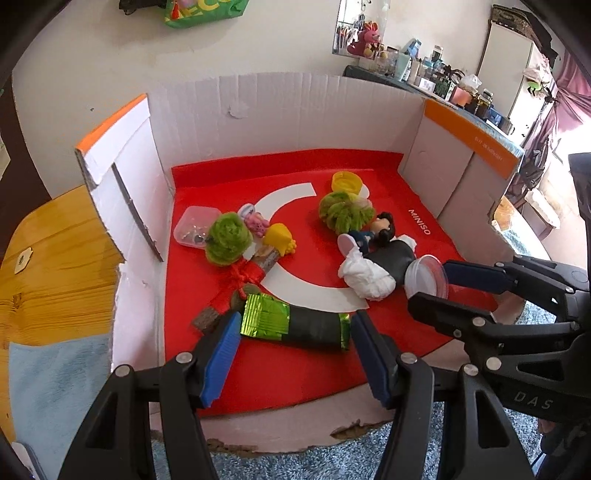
Is the yellow toy located at (277, 235)'s width bigger than 0.039 meters?
no
Say the depth of the green-and-black foil packet.
about 0.12 meters
